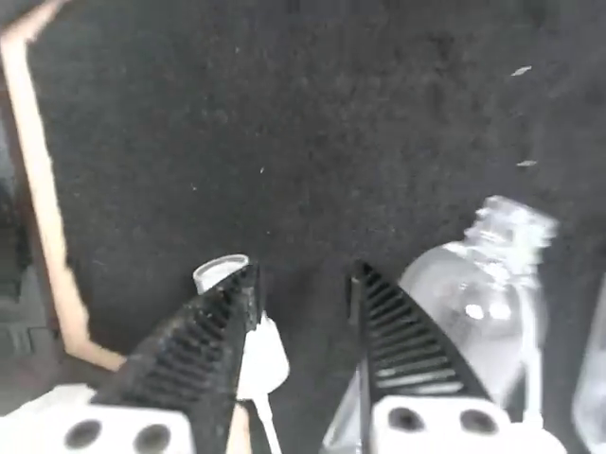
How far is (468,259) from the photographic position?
143 mm

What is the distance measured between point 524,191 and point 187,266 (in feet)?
0.38

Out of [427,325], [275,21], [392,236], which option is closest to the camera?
[427,325]

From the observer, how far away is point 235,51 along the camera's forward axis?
0.407 feet

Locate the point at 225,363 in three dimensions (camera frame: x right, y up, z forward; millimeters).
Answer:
(-16, -32, 99)

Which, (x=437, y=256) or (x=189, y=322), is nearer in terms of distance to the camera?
(x=189, y=322)

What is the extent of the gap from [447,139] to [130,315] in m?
0.12

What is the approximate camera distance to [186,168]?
0.438ft

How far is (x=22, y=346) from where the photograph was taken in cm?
14.4

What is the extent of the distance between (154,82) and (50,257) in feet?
0.22

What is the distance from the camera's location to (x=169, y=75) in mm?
125

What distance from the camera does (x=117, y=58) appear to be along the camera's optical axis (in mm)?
123

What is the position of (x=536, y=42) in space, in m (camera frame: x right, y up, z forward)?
(0.072, 0.054, 0.129)

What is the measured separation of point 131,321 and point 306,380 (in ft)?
0.22

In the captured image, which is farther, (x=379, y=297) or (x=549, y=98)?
(x=549, y=98)

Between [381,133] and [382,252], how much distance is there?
0.04 meters

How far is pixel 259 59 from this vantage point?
0.411ft

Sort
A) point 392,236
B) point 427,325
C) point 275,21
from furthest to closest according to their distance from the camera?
point 392,236 > point 275,21 > point 427,325

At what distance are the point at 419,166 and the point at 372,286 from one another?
44mm

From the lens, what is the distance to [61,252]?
13.9cm

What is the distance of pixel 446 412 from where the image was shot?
0.08 metres

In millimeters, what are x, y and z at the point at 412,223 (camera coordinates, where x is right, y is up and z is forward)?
(38, -1, 143)

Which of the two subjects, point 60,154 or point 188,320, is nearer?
point 188,320
